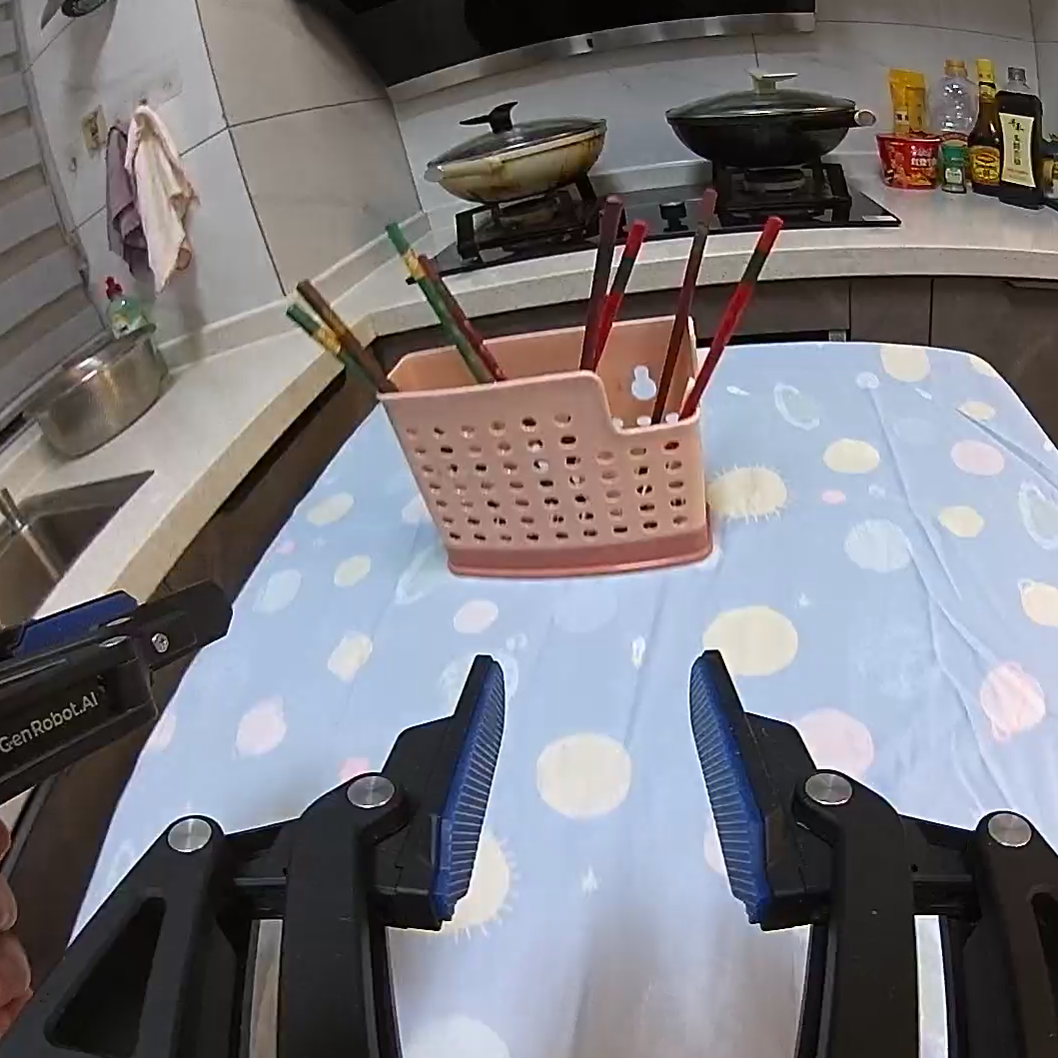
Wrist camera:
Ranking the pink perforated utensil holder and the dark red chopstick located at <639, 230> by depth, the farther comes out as the pink perforated utensil holder.
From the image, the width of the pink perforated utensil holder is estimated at 18 cm.
